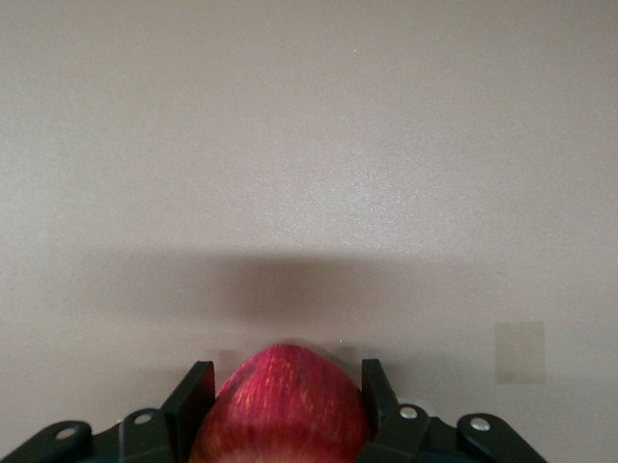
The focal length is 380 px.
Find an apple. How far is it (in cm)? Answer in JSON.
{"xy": [288, 407], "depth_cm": 11.6}
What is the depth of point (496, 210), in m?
0.17
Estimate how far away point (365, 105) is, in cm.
17.6
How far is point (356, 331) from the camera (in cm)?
17.4
